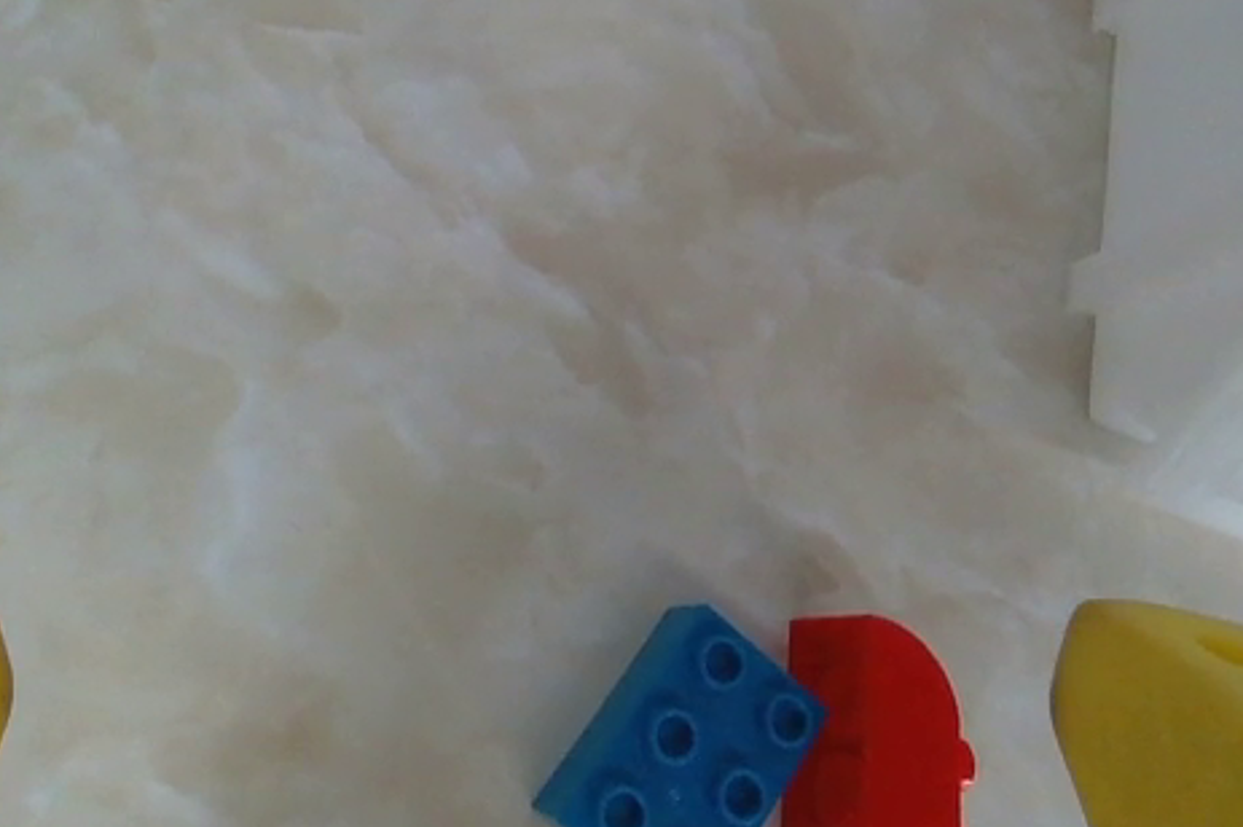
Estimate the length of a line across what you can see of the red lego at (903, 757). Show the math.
True size ~ 3.0 cm
Endpoints: (809, 757), (973, 757)
Apparent size = 973 - 809 = 164 px
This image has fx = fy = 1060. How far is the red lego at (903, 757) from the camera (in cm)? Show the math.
Distance = focal length * true size / apparent size = 1060 * 3.0 / 164 = 19.4 cm
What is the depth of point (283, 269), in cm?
22.5
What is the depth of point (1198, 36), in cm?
25.8
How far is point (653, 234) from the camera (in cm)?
24.9
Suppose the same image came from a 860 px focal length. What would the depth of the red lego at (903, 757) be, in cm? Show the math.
Distance = focal length * true size / apparent size = 860 * 3.0 / 164 = 15.7 cm
